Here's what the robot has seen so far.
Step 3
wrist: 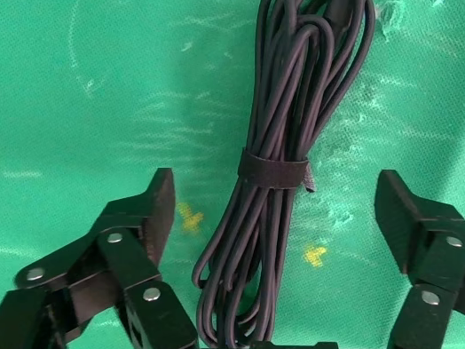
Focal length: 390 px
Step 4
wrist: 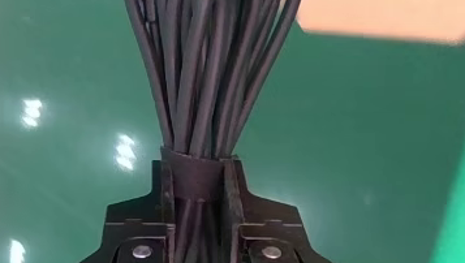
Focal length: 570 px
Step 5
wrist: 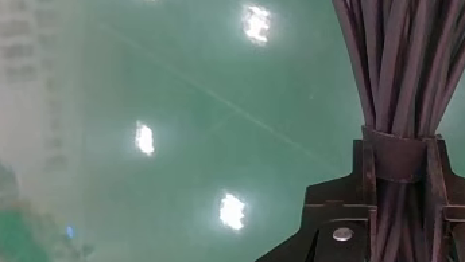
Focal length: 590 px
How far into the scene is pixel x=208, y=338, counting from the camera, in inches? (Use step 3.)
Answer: 7.5
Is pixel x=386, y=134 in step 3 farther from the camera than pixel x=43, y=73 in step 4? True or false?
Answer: False
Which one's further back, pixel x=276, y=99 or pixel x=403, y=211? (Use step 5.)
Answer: pixel x=276, y=99
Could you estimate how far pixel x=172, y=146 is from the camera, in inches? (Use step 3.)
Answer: 7.4
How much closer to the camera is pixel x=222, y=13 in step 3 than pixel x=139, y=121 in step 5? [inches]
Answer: 28.6
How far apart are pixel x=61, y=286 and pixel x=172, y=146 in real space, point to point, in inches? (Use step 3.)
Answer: 3.8
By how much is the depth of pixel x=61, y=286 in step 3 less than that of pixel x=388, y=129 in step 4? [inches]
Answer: 15.1
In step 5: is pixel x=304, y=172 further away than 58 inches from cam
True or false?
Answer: False
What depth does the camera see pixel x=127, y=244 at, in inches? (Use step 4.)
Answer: 4.8
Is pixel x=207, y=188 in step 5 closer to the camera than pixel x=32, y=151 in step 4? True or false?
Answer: True
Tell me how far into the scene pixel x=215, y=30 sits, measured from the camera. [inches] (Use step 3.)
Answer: 6.9
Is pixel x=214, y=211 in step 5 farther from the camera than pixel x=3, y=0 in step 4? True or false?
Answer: False
